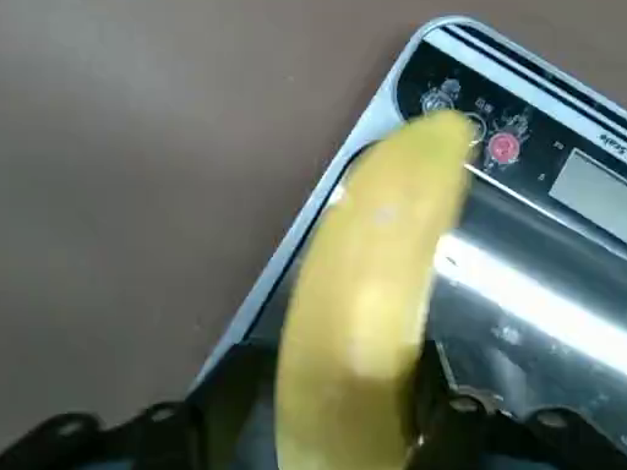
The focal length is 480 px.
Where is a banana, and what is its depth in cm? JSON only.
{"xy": [374, 276], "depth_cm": 13.4}
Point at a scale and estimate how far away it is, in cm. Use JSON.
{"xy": [608, 201], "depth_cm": 17.6}
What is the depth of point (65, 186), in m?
0.190
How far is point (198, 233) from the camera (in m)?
0.191
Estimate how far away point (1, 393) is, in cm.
18.1
